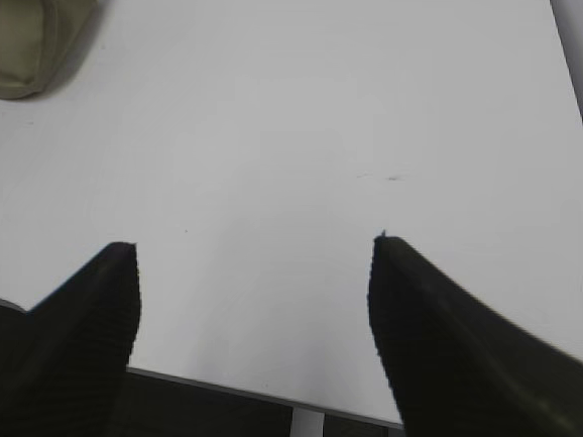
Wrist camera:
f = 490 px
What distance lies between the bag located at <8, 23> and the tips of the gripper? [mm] 360 mm.
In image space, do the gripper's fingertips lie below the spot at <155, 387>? No.
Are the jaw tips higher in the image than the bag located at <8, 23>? No.
